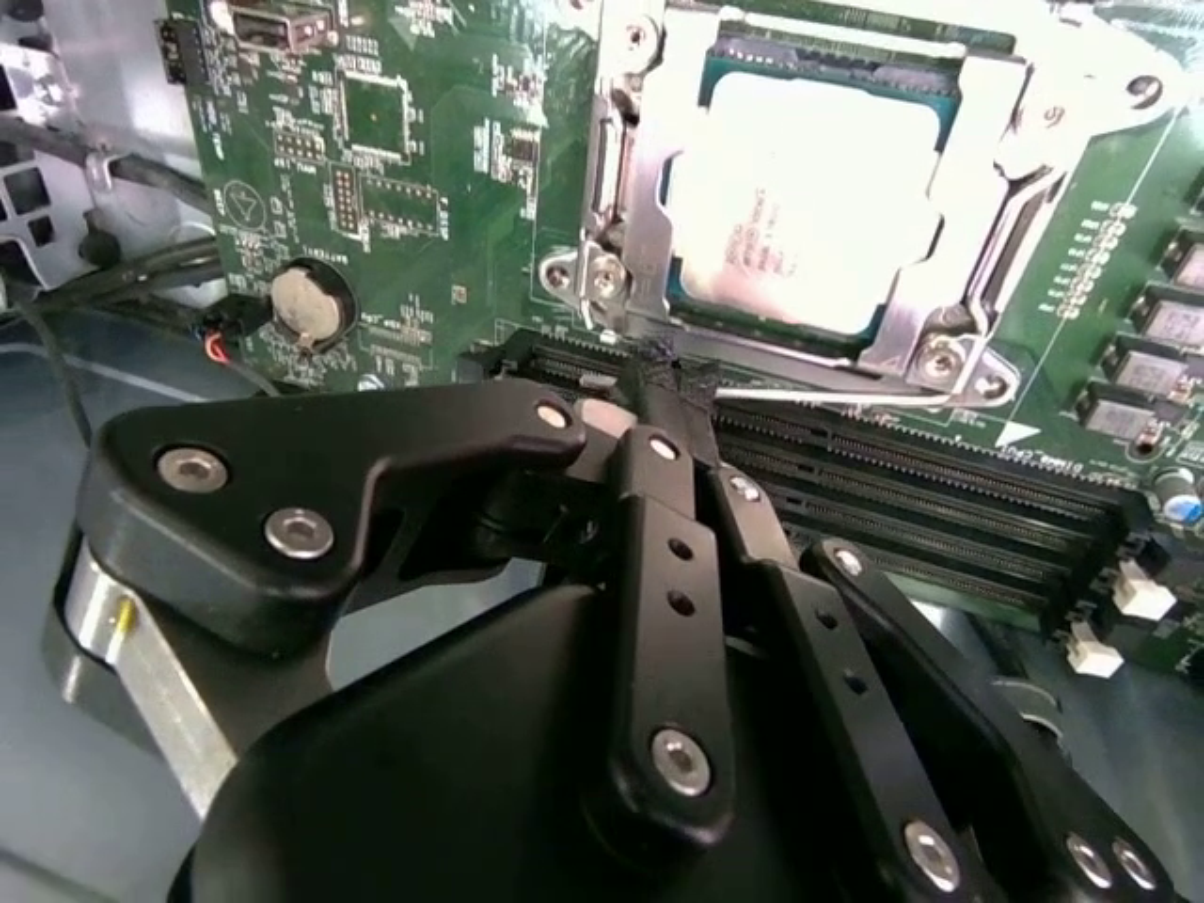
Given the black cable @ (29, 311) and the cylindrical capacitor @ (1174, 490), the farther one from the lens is the black cable.
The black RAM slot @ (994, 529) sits 6.6 in from the camera.
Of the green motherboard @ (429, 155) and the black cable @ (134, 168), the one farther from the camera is the black cable.
